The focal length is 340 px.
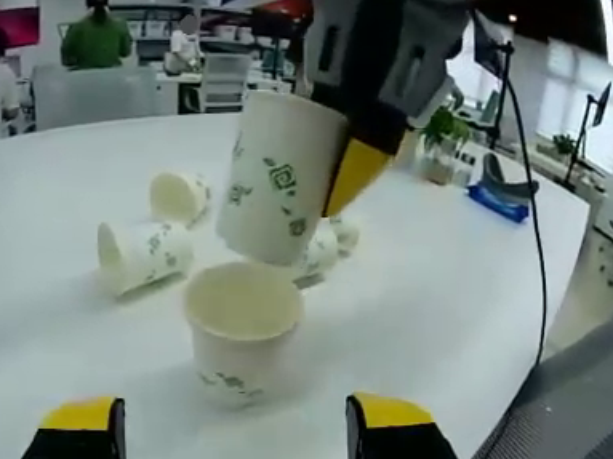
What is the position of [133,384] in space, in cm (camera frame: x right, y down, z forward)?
(-12.9, 12.1, 21.7)

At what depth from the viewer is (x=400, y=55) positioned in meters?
0.15

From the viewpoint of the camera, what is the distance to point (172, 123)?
97.7 centimetres

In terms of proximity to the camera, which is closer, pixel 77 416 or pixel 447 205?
pixel 77 416

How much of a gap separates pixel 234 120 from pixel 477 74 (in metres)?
5.53

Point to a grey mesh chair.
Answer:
(608, 451)

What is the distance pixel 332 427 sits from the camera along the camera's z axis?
22.6 centimetres

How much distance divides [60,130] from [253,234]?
1.02 meters

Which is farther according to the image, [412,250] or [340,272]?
[412,250]

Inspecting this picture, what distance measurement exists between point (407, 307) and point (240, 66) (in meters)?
3.13

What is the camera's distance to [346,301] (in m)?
0.36

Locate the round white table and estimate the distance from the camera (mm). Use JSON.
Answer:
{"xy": [2, 341], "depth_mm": 202}

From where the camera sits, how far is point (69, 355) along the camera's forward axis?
219 millimetres

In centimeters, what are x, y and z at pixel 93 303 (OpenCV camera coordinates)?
(-20.6, 7.3, 27.9)

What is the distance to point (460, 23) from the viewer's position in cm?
12.9

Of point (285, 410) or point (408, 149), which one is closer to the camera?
point (285, 410)

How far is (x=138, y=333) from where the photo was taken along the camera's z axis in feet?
0.86

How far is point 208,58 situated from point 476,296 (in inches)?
117.35

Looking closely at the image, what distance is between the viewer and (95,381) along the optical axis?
207 millimetres
